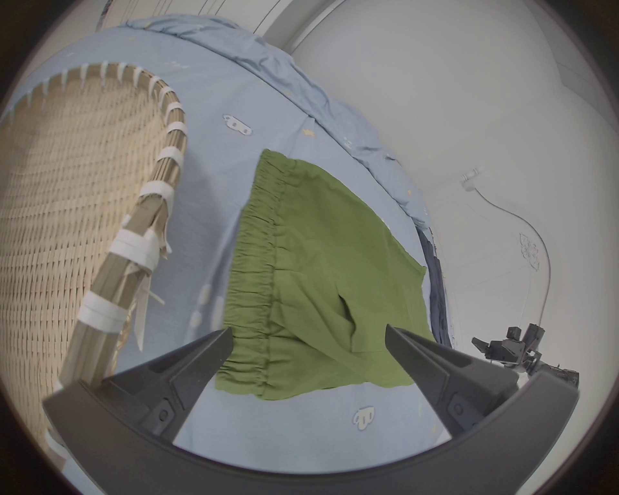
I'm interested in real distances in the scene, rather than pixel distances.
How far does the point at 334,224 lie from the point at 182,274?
0.160 metres

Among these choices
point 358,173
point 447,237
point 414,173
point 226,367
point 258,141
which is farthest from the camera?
point 414,173

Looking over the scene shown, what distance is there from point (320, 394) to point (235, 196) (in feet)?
0.735

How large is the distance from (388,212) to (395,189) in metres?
0.187

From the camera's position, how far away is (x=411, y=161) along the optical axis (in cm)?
140.4

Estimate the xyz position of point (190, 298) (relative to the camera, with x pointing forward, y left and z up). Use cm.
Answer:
(10.3, 8.6, -3.7)

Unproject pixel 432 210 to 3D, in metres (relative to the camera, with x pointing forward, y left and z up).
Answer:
(1.074, -0.934, 0.285)

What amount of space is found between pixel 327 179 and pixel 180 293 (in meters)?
0.171

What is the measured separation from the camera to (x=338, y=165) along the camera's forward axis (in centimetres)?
37.0

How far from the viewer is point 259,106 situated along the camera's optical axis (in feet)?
0.848

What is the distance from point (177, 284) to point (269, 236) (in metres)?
0.079

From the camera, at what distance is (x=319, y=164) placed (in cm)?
30.6

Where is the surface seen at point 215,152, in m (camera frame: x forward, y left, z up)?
(0.162, 0.108, 0.110)

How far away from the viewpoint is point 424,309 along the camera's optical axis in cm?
39.0

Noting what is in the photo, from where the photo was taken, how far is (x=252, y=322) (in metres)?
0.098

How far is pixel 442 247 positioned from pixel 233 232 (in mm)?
1224

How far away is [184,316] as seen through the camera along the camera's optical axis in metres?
0.096

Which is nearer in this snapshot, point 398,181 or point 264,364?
point 264,364

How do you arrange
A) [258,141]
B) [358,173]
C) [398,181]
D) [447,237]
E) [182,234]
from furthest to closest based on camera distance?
[447,237], [398,181], [358,173], [258,141], [182,234]

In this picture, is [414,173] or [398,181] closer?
[398,181]

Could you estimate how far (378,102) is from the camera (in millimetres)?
1027

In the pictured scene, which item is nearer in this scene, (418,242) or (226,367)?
(226,367)

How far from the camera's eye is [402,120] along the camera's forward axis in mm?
1098
